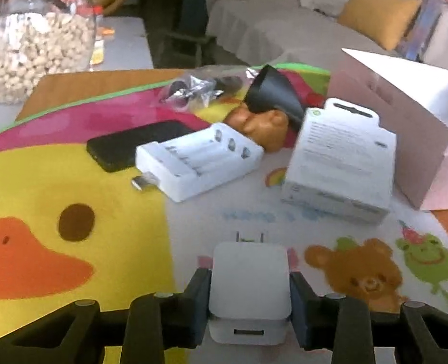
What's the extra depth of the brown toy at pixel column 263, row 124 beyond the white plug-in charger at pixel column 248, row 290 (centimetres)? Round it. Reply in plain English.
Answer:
That's about 14 centimeters.
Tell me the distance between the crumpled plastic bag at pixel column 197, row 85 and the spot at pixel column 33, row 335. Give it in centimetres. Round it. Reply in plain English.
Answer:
27 centimeters or so.
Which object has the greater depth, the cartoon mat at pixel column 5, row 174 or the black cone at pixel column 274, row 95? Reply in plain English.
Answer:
The black cone is further.
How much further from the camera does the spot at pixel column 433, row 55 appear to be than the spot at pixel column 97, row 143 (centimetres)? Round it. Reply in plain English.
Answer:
The spot at pixel column 433, row 55 is 89 centimeters farther back.
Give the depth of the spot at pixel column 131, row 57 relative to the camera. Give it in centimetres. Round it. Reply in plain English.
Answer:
I'd estimate 88 centimeters.
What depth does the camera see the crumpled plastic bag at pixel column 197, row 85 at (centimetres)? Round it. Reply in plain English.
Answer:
Roughly 31 centimeters from the viewpoint.
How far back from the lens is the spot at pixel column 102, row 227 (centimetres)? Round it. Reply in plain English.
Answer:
19 centimeters or so.
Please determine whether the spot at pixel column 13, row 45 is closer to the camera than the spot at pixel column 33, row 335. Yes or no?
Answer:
No.
